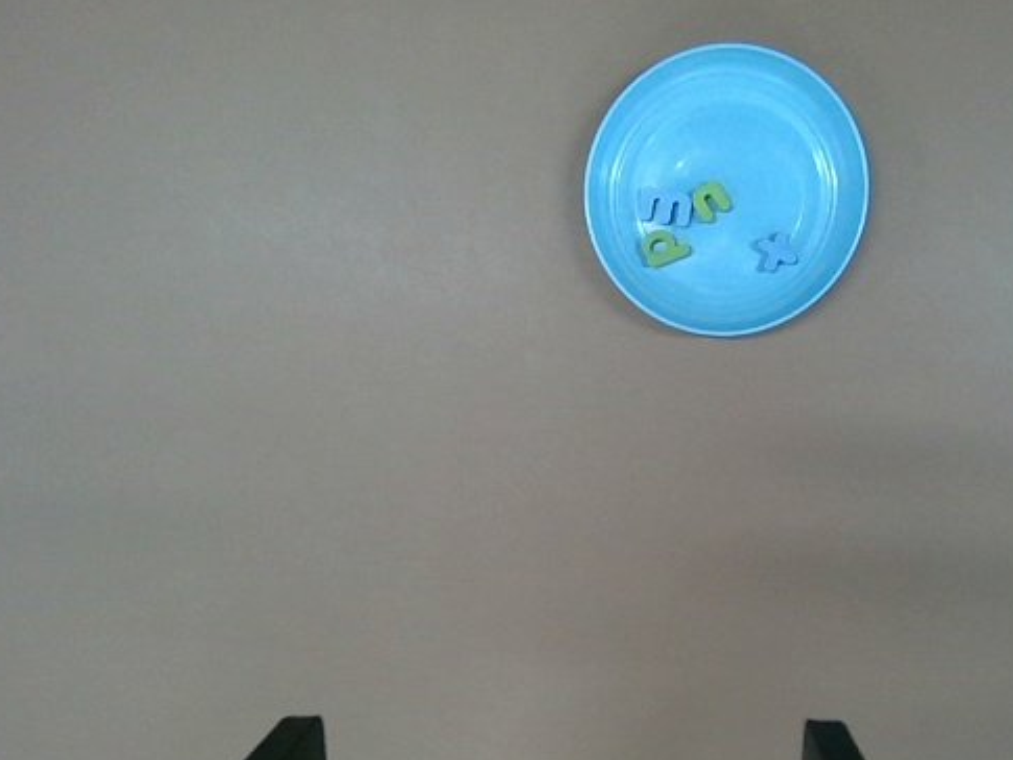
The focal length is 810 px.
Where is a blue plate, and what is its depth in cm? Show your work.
Pixel: (740, 117)
Edges: (726, 44), (726, 335)
Apparent size = 335 - 44 = 291 px
True size ≈ 19.9 cm
Distance = focal length · true size / apparent size = 810 · 19.9 / 291 = 55.4 cm
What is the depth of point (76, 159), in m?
0.608
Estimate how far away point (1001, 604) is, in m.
0.635
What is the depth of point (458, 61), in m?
0.585
